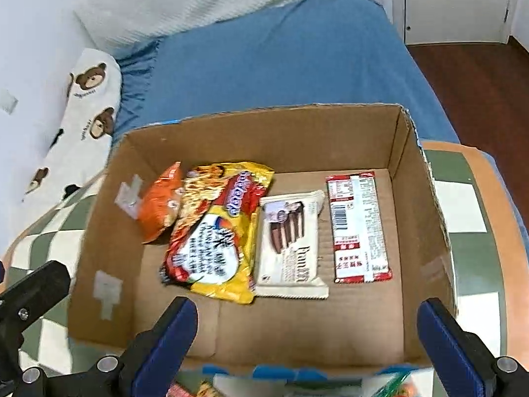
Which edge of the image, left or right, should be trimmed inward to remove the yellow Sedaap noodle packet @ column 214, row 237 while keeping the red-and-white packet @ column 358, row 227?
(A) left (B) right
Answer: (A)
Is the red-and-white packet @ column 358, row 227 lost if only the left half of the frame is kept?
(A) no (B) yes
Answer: (B)
